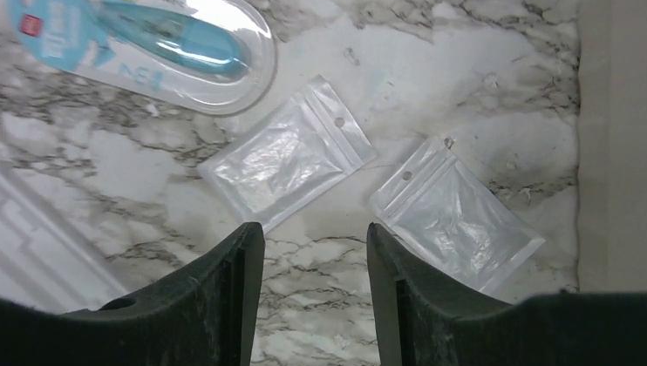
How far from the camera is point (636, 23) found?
0.18 metres

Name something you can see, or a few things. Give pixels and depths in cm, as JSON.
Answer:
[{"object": "beige bin", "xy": [636, 129], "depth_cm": 18.0}]

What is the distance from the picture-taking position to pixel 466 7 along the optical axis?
221 mm

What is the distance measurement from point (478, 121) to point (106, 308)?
0.709 feet

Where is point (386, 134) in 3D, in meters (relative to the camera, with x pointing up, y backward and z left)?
(0.030, -0.232, -0.039)

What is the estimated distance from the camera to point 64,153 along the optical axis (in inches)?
9.58

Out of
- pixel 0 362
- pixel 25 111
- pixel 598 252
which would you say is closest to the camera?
pixel 0 362

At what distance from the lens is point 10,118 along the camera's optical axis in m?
0.24

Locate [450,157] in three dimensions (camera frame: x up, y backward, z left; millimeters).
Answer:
(16, -232, -78)

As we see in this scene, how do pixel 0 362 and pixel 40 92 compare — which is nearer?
pixel 0 362

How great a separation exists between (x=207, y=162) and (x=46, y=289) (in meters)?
0.13

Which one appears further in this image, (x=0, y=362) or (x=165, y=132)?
(x=165, y=132)

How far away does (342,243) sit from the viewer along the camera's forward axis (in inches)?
9.51

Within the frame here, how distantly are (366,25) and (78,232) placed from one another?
0.23 m

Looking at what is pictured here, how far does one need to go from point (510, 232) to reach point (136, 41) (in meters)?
0.25

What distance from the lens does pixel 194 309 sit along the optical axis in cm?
7.4

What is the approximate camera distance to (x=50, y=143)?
0.24 m

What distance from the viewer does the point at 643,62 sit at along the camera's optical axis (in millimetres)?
172
